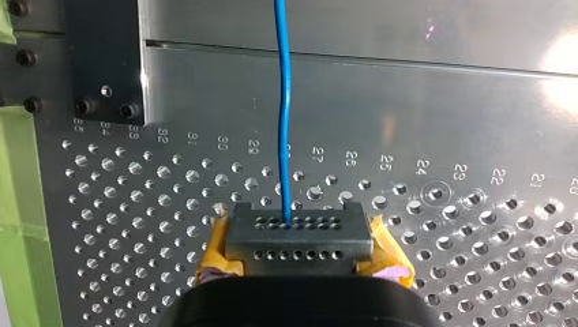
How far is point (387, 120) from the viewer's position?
9.01 inches

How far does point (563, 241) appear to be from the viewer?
0.230 metres

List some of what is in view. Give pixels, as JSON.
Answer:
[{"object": "blue cable", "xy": [282, 102]}]

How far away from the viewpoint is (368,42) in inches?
8.56

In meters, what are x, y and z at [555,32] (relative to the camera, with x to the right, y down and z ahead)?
(0.128, -0.069, 0.199)

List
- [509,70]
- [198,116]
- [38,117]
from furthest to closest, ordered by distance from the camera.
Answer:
1. [38,117]
2. [198,116]
3. [509,70]

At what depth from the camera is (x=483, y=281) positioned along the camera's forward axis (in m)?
0.247

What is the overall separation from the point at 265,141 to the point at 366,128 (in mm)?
60

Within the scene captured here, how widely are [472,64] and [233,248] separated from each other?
0.164 metres

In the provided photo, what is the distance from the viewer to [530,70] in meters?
0.206

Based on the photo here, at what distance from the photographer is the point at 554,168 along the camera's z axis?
21.9 cm

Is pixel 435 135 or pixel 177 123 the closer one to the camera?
pixel 435 135

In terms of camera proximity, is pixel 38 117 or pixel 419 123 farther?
pixel 38 117

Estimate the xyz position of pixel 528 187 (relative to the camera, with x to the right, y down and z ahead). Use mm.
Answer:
(129, 7, 225)

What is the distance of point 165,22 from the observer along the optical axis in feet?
0.776

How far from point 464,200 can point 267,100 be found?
12.6 cm

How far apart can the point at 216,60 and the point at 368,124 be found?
9.5 centimetres

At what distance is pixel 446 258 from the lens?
0.248 m
